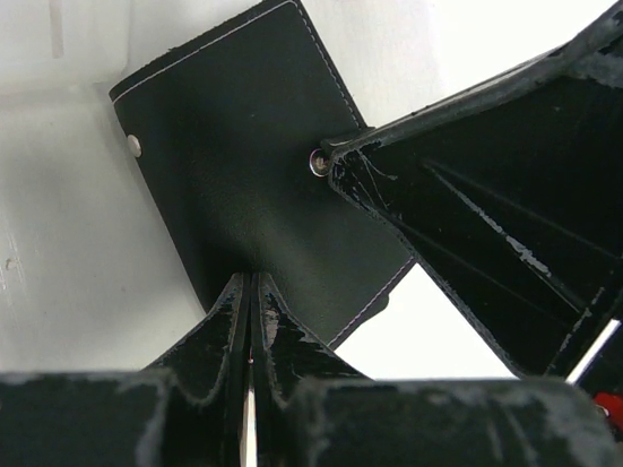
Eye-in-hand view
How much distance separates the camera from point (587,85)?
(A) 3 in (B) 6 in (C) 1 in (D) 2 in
A
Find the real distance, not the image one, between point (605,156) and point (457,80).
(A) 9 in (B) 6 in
B
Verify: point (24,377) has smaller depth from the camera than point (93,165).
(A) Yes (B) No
A
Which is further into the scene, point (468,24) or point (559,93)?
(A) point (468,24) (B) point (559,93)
A
